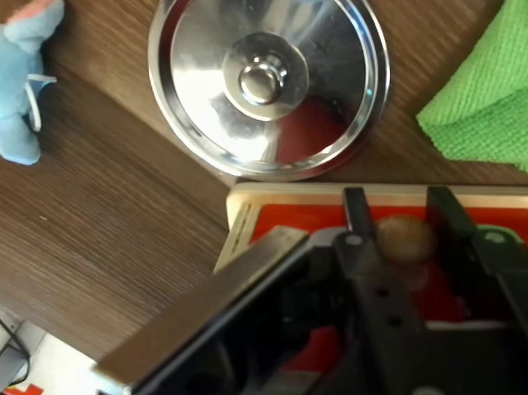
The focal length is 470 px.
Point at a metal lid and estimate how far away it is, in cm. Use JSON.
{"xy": [269, 54], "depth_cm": 19.0}
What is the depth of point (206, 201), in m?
0.230
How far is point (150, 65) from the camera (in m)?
0.198
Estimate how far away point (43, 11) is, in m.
0.175
